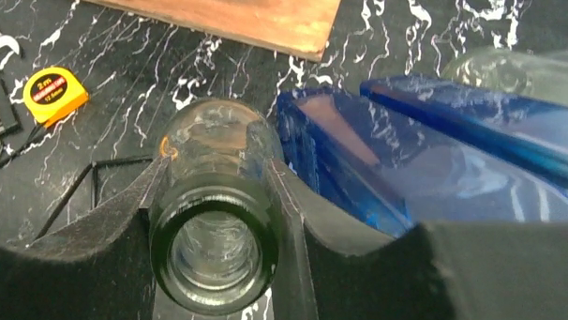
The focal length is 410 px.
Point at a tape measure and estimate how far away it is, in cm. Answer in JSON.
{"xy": [53, 92], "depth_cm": 42.3}
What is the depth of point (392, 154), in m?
0.196
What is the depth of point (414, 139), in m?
0.205
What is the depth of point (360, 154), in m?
0.202
